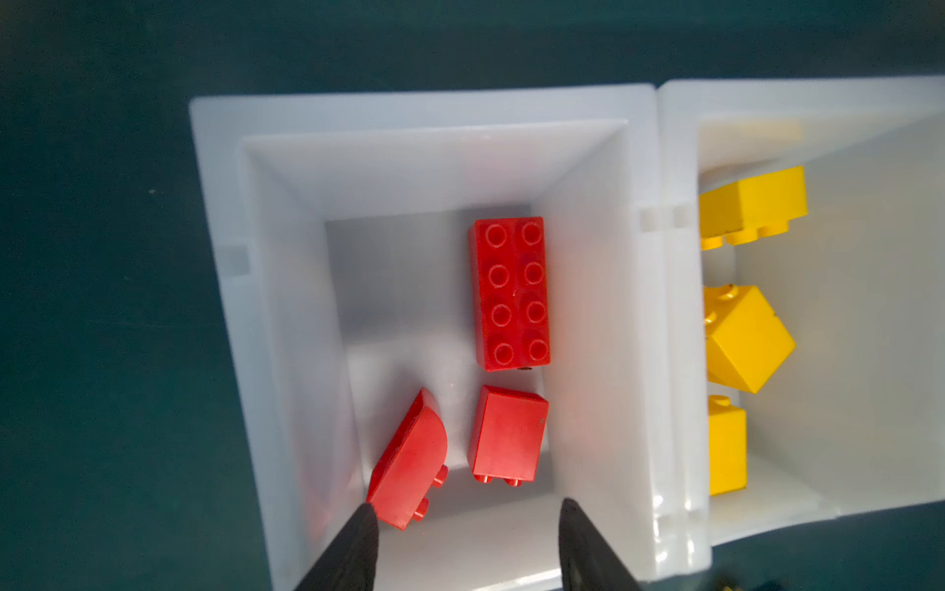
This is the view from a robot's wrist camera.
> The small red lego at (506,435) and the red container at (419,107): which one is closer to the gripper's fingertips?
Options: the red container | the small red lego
the small red lego
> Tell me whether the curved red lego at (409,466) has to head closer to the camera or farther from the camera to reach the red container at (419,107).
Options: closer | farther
closer
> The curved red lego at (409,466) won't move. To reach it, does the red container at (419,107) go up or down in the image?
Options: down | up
down
